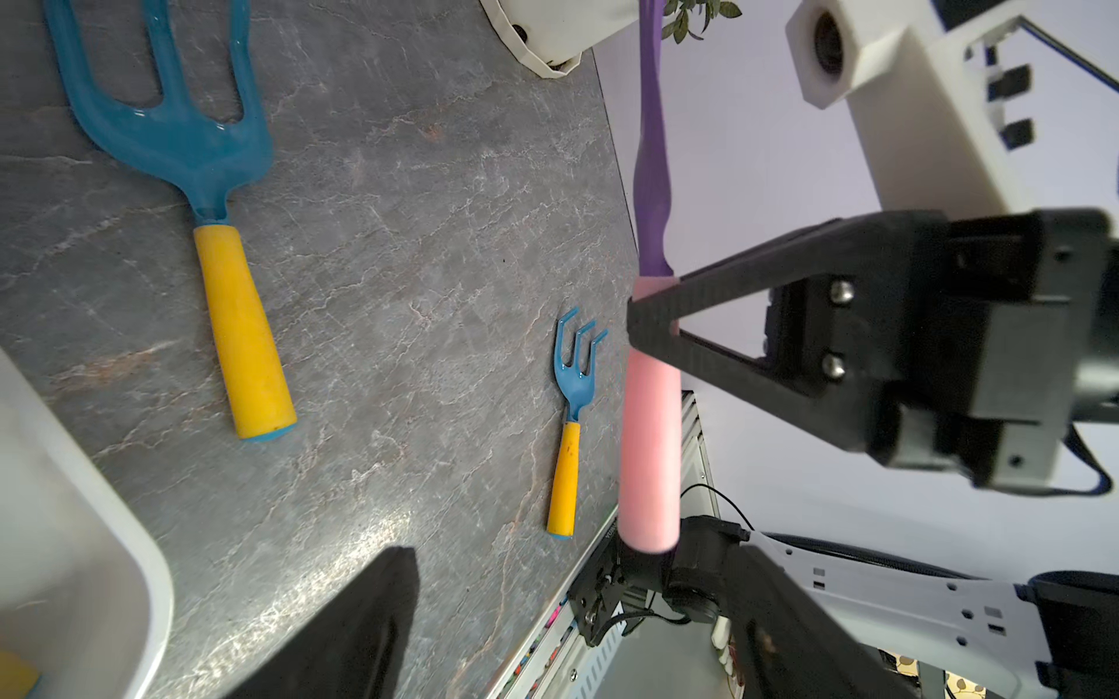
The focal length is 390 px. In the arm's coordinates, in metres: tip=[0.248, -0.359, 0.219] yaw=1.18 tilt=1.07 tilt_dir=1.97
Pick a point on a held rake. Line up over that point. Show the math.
Held rake: at (648, 448)
Going straight down, the gripper lands at: (277, 493)
Gap right in the image ≈ 0.047 m
Gap up in the image ≈ 0.025 m
Image right, in the arm's axes = (cos(yaw), sin(yaw)) = (cos(1.18), sin(1.18)) = (0.381, 0.925)
Image up, in the arm's axes = (-sin(yaw), cos(yaw)) = (-0.925, 0.381)
Move = gap right × image right + gap up × image up = 0.047 × (0.381, 0.925) + 0.025 × (-0.925, 0.381) = (-0.005, 0.053) m
Target = tip + move = (0.248, -0.359) + (-0.005, 0.053) = (0.243, -0.306) m
Length of the move = √((-0.005)² + 0.053²) = 0.053 m
Lined up before the move (within 0.02 m)? 0.053 ≥ 0.02, so no
